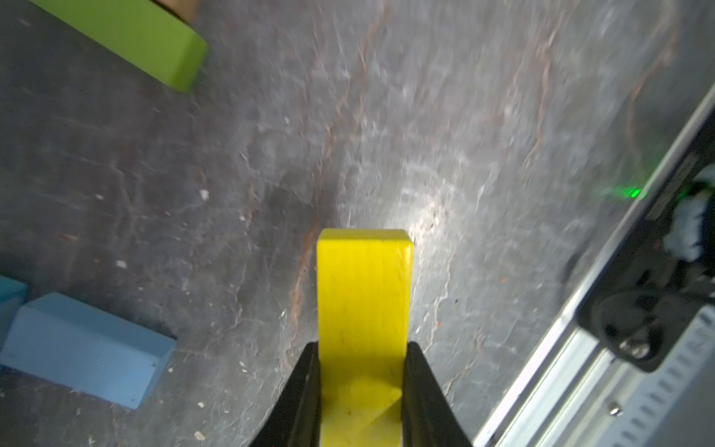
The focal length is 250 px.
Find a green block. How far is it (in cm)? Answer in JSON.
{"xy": [132, 27], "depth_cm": 10.1}
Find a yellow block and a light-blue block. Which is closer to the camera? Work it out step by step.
Yellow block: pixel (363, 258), depth ≈ 7.5 cm
Light-blue block: pixel (73, 345), depth ≈ 11.2 cm
Compare the depths: 7.5 < 11.2
Answer: yellow block
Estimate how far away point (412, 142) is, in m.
0.134
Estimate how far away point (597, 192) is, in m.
0.154
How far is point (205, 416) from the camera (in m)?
0.141
